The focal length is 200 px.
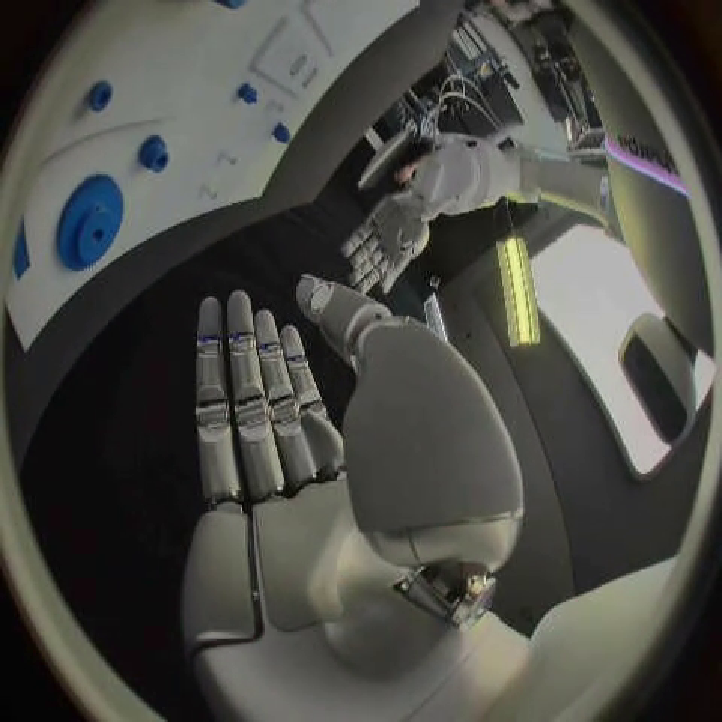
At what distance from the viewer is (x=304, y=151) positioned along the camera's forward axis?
333 millimetres

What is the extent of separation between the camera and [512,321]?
2.168ft

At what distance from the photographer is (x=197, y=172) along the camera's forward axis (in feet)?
0.479

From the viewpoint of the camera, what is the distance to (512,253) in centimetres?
63.2

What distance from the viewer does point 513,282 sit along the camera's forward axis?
647mm

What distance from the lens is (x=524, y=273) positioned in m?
0.605

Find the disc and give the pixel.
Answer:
(87,221)
